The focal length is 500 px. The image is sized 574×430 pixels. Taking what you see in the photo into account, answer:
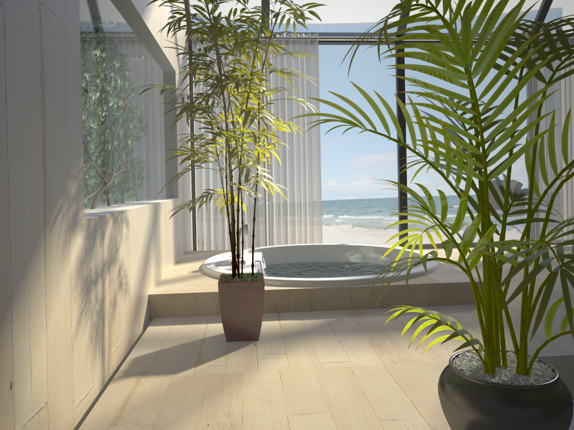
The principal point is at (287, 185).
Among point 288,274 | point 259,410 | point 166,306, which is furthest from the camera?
point 288,274

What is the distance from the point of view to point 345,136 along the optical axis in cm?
1524

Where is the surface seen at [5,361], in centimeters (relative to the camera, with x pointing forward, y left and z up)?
(105, 60, -38)

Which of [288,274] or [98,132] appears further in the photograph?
[288,274]

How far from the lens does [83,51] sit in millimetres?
1762

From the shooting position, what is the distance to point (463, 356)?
1288mm

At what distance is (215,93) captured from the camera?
2.27 m

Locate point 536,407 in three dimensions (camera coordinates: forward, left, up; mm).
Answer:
(1067, -537, -479)

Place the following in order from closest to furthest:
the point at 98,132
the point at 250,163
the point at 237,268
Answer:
the point at 98,132, the point at 250,163, the point at 237,268

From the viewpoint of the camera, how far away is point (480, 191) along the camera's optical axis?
1.15 metres

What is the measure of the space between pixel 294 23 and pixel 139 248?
1356mm

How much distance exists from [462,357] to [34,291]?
1083 mm

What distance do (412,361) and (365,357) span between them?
0.59ft

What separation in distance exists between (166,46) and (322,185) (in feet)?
39.6

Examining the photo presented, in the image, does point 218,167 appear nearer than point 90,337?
No

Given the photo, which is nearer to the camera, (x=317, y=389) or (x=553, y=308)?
(x=553, y=308)

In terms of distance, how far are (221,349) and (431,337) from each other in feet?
2.99

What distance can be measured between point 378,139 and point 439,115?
1945mm

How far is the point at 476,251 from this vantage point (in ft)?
3.41

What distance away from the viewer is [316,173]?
187 inches

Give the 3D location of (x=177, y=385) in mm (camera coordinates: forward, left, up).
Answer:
(1711, 378, -691)

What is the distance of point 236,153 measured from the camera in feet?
6.68

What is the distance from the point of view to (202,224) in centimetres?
463
